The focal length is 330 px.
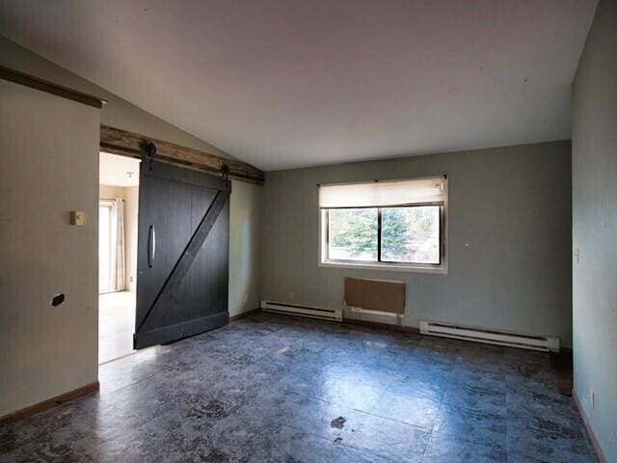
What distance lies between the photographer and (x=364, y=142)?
161 inches

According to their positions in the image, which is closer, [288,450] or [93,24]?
[288,450]

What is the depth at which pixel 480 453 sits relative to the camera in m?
2.00

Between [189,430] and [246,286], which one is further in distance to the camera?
[246,286]

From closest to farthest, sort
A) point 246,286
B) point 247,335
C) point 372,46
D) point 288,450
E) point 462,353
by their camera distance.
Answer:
point 288,450 < point 372,46 < point 462,353 < point 247,335 < point 246,286

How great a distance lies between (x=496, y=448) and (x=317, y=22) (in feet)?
9.84

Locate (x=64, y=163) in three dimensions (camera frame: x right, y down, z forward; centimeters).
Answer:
(-197, -55, 262)

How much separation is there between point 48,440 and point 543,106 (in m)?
4.74

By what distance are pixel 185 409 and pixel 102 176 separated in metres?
4.80

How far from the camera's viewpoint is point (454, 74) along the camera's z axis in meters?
2.65

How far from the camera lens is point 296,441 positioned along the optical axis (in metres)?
2.11

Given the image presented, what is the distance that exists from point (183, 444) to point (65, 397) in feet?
4.12

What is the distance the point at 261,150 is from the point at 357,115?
1748mm

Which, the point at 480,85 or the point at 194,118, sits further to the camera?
the point at 194,118

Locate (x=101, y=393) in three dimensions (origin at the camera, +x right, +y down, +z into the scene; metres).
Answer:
(-1.75, 1.37, 2.76)

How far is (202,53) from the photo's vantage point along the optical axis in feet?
8.57

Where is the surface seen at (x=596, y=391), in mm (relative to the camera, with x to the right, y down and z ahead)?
(1794, 995, 2027)

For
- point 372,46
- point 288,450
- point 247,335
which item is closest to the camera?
point 288,450

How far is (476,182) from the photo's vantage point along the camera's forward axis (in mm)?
4070

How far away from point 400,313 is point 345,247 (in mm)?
1267

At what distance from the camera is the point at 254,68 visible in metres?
2.78

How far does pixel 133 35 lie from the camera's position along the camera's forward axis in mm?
2463

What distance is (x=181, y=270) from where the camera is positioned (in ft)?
13.6
